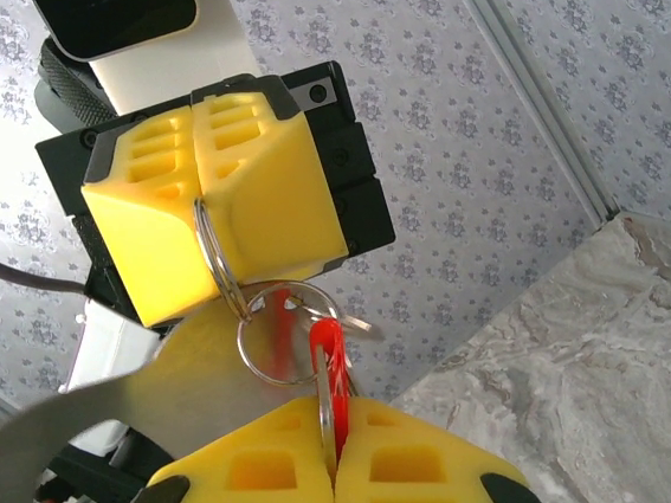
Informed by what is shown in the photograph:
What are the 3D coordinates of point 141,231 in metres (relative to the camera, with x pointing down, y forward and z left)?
(-0.004, 0.086, 0.037)

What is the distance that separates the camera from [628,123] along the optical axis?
26.42 inches

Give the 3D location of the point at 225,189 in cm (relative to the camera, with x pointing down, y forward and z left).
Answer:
(-1.1, 8.2, 2.0)

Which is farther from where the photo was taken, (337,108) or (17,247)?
(17,247)

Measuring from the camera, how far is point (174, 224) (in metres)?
0.081

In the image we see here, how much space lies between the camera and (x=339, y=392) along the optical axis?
0.256ft

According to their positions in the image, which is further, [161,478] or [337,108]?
[337,108]

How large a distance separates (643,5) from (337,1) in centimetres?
39.7

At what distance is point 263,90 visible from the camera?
0.123m

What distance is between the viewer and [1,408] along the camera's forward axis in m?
0.745

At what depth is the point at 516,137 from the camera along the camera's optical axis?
808mm

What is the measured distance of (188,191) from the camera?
8.6 centimetres

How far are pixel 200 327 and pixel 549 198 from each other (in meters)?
0.866

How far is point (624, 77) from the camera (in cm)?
61.5

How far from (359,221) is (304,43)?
622 mm

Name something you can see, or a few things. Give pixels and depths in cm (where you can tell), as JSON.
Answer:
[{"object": "red key", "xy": [324, 344], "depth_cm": 8.6}, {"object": "smaller round ring", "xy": [245, 355]}]

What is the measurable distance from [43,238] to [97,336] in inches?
19.69

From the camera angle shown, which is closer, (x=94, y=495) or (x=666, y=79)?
(x=94, y=495)
